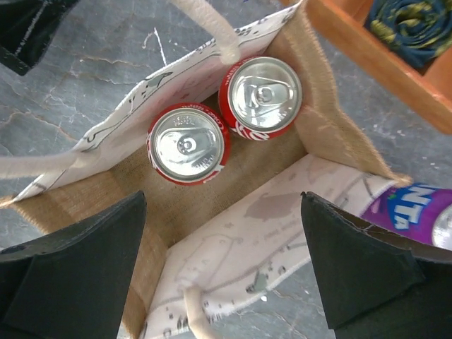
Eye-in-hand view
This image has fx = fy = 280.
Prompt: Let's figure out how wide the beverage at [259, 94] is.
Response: 0.061 metres

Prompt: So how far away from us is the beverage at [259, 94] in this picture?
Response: 0.199 metres

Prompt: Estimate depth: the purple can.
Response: 0.238 metres

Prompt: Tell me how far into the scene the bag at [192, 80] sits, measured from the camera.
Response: 0.211 metres

